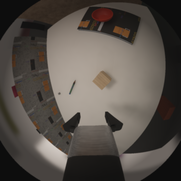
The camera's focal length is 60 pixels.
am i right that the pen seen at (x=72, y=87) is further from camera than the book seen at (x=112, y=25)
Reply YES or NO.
YES
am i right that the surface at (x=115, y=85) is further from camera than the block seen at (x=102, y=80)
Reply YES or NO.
YES
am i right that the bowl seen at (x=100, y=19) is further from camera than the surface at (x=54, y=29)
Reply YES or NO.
NO
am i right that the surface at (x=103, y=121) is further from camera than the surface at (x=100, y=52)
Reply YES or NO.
YES
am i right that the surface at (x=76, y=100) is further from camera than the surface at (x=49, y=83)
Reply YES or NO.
NO
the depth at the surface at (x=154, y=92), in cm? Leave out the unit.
18.4
